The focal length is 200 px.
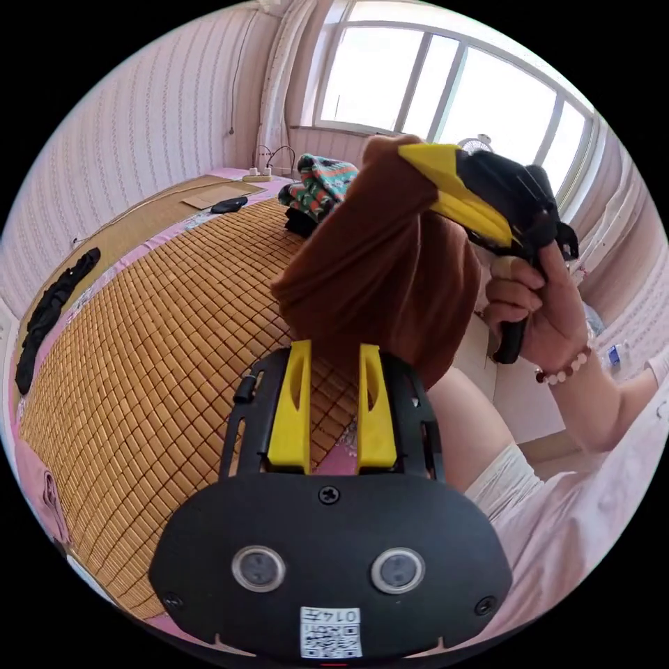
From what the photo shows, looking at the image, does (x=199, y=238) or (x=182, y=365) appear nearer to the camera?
(x=182, y=365)

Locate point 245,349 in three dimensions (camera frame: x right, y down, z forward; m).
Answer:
(-0.146, 0.013, 0.297)

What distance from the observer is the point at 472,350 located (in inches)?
39.70

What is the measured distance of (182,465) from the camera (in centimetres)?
18.4

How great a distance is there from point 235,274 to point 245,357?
21.3 cm

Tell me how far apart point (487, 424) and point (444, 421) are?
0.073m

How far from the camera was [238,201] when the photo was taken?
57.8 centimetres

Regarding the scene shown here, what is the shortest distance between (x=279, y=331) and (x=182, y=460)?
0.253m

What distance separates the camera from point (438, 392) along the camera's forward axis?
1.019 feet

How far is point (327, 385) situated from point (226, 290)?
0.916 ft

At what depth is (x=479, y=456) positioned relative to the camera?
0.203 m

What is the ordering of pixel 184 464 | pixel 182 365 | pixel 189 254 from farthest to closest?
1. pixel 189 254
2. pixel 182 365
3. pixel 184 464

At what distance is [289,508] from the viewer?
0.042 metres

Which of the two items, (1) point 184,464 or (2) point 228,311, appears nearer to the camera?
(1) point 184,464

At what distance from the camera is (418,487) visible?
0.046 meters

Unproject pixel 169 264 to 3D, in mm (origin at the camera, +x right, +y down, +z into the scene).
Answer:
(-430, -198, 374)

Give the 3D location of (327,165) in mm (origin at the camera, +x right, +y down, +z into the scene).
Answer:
(-21, -459, 391)

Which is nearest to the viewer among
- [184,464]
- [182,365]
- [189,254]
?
[184,464]

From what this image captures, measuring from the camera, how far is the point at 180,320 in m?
0.303

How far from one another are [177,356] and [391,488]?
363mm

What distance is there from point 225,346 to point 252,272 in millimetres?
189

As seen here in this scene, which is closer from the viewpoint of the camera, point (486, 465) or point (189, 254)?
point (486, 465)

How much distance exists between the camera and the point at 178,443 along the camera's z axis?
0.653 ft
